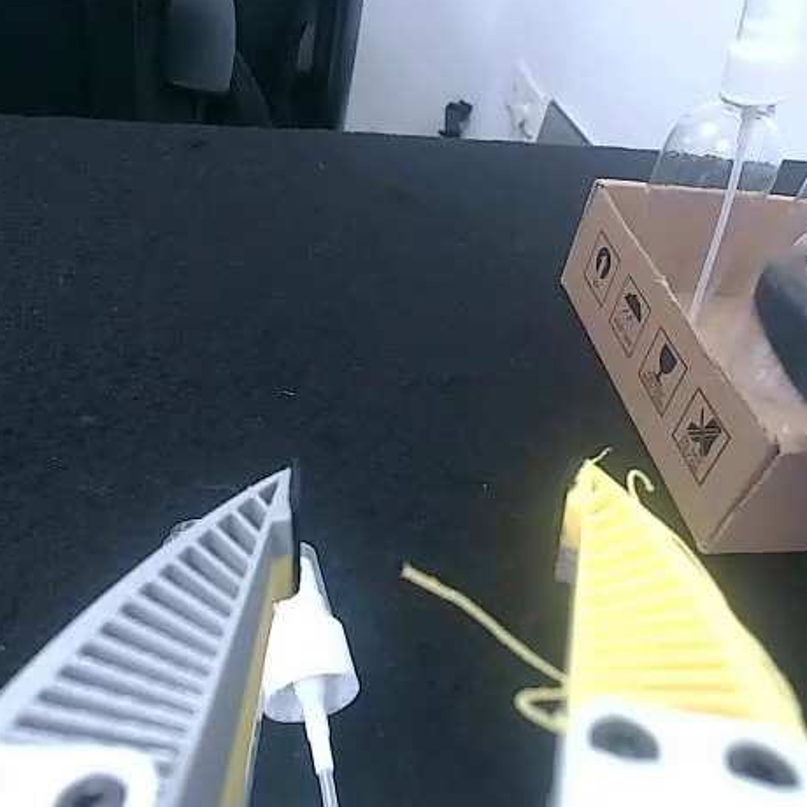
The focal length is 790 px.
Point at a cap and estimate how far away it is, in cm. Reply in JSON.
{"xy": [760, 65], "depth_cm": 27.3}
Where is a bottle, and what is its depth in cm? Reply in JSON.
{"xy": [725, 148], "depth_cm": 29.9}
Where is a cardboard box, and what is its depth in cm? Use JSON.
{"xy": [746, 464], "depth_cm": 24.2}
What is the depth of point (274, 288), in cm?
33.4
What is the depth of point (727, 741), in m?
0.071
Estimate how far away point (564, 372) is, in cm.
32.3
